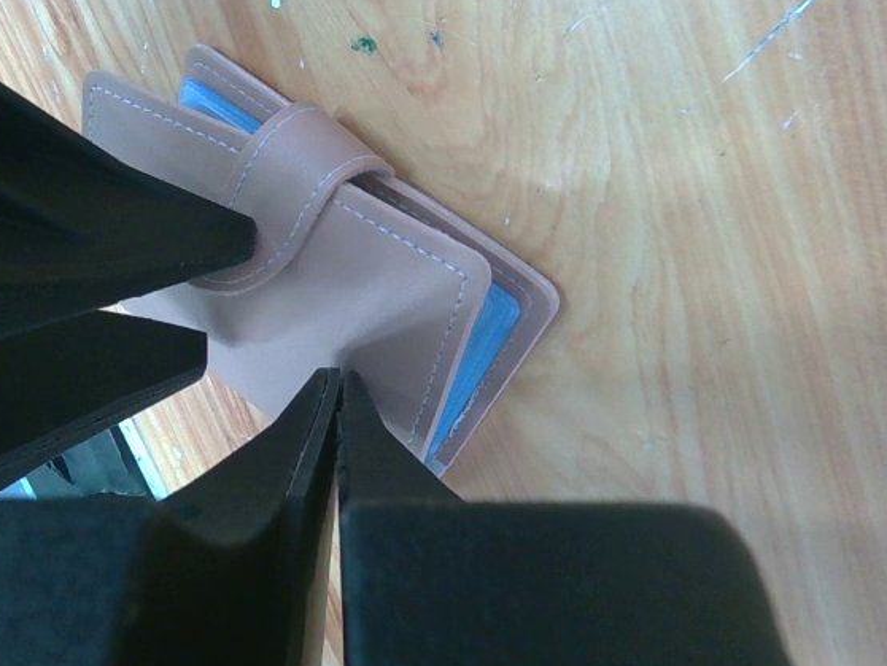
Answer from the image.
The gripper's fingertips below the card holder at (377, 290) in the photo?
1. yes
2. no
1.
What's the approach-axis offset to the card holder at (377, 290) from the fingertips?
0.6 cm
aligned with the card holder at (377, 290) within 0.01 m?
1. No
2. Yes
1.
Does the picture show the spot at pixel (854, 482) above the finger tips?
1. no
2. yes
1.
